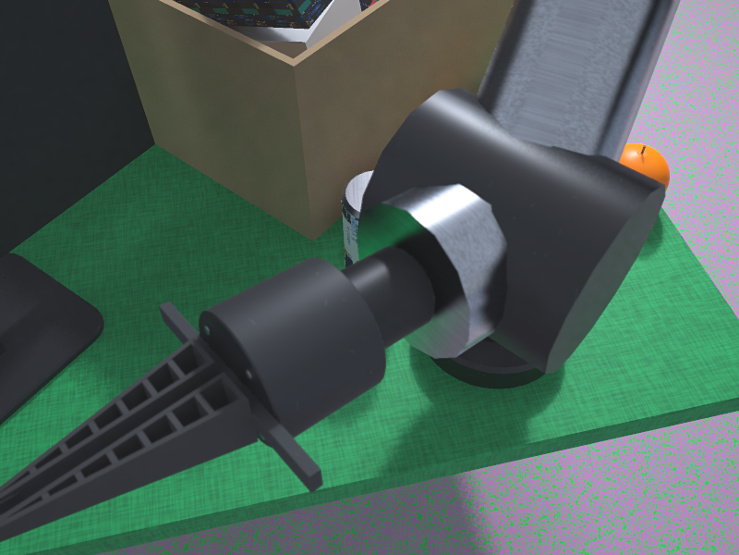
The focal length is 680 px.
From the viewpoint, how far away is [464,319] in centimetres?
31.2

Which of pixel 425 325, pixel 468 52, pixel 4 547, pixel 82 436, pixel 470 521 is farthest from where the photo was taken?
pixel 470 521

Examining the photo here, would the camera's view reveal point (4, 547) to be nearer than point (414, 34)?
Yes

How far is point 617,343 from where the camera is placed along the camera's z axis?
25.93 inches

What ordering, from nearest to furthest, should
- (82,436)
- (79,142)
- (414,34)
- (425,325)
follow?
(82,436), (425,325), (79,142), (414,34)

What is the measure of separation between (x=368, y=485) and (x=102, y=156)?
404 millimetres

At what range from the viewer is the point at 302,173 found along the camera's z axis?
0.67 metres

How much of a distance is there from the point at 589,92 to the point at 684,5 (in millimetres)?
2167

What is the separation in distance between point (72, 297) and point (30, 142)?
0.16 m

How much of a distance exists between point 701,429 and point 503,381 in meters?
0.83

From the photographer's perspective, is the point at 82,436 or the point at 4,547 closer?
the point at 82,436

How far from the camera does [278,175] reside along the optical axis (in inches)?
27.62

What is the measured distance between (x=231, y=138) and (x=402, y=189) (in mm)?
421

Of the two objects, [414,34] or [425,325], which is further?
[414,34]

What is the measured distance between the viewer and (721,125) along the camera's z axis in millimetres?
1793

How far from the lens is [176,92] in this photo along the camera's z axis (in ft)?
2.39

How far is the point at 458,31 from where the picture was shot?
773mm

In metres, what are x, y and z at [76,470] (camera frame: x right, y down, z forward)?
(-0.108, 0.071, 0.252)

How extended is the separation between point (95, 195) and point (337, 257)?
299 mm

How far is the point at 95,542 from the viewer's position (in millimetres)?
549

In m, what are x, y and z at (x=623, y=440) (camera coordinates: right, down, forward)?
(0.463, 0.297, 1.246)

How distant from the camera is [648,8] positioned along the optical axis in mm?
341

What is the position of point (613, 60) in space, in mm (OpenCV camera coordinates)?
(120, -106, 335)
